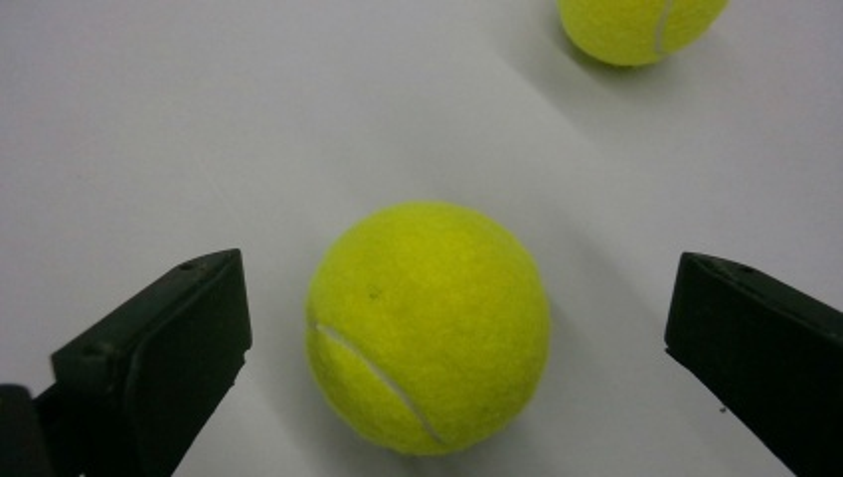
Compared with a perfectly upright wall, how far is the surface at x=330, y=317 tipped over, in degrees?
45 deg
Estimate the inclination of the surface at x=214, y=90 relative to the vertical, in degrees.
90 deg
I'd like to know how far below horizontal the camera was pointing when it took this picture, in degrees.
69 deg
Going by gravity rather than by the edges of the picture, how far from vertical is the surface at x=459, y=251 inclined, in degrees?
73 deg
